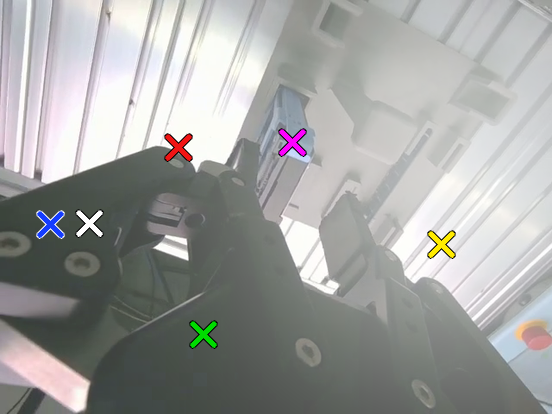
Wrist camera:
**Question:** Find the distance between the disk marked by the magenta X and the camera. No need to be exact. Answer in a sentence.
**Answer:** In this image, the depth of the disk marked by the magenta X is roughly 18 cm.

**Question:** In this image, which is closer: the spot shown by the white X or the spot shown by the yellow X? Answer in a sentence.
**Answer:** In the depth comparison of the spot shown by the white X and the spot shown by the yellow X, the closer one is the spot shown by the white X.

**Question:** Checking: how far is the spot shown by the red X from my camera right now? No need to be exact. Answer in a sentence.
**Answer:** The spot shown by the red X has a depth from the camera of 36 cm.

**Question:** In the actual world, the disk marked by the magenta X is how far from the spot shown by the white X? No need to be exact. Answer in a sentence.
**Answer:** The Euclidean distance from the disk marked by the magenta X to the spot shown by the white X measures 13 cm.

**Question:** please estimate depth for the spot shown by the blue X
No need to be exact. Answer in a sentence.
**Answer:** The spot shown by the blue X has a depth from the camera of 7 cm.

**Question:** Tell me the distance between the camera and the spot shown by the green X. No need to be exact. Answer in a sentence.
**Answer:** Looking through the camera, the spot shown by the green X is about 7 cm away.

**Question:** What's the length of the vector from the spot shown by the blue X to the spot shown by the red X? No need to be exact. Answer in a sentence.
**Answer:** The distance from the spot shown by the blue X to the spot shown by the red X is 30 cm.

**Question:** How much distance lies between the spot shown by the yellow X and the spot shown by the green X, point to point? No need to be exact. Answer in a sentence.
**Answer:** The direct distance between the spot shown by the yellow X and the spot shown by the green X works out to 41 cm.

